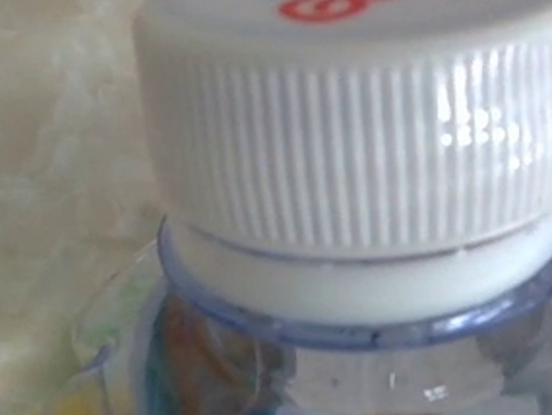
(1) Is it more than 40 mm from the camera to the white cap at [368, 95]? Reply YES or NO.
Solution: YES.
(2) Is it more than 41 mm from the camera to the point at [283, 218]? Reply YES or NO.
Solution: YES.
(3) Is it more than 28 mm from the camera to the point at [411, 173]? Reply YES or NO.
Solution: YES.
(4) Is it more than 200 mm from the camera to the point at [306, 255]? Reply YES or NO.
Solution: NO.
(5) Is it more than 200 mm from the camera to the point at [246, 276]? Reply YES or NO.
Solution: NO.
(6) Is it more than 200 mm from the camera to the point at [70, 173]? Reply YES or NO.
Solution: YES.
